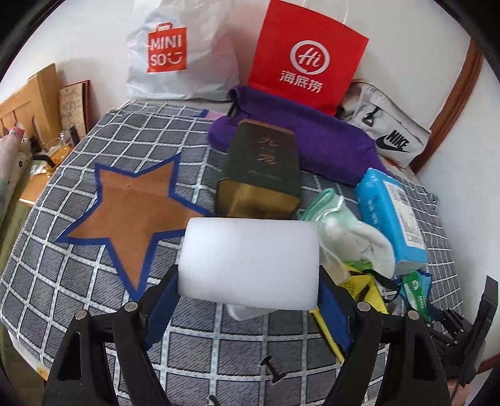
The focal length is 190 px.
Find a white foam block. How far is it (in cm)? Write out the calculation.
Position in the image: (254, 262)
Opposite edges: (247, 306), (250, 218)
Apparent size = sqrt((250 - 247)**2 + (306 - 218)**2) = 88 px
Actual size ~ 4.7 cm
Depth = focal length * actual size / apparent size = 190 * 4.7 / 88 = 10.1 cm
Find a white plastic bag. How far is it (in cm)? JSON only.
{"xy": [183, 72], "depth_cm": 26.8}
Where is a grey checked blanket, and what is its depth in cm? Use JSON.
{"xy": [207, 353], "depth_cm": 13.1}
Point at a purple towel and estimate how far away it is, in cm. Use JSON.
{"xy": [337, 151], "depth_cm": 35.2}
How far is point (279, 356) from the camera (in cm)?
14.1
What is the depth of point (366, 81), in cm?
32.3
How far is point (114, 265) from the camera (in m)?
0.15
